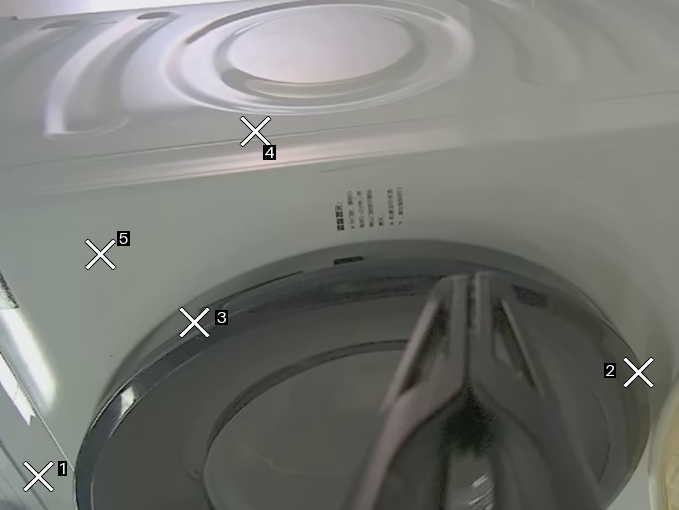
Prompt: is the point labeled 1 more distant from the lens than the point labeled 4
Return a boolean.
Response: true

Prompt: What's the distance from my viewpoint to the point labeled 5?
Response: 17.5 inches

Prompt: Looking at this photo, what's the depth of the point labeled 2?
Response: 19.1 inches

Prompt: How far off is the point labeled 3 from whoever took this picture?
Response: 17.6 inches

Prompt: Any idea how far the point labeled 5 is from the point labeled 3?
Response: 2.9 inches

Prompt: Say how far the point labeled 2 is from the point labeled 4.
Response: 14.1 inches

